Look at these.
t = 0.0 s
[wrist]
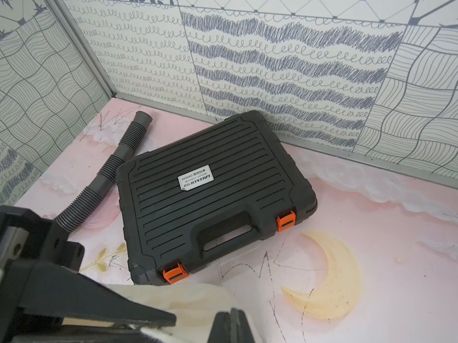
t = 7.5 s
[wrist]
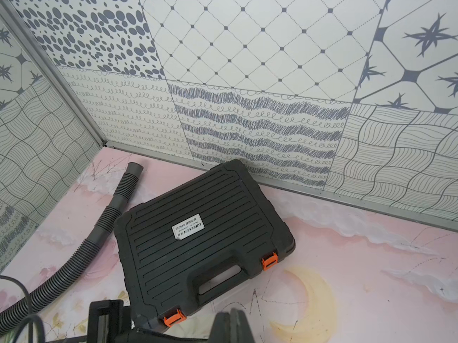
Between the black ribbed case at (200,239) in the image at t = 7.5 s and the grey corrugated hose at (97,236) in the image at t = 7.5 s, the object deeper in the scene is the grey corrugated hose.
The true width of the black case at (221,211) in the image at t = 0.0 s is 361 mm.
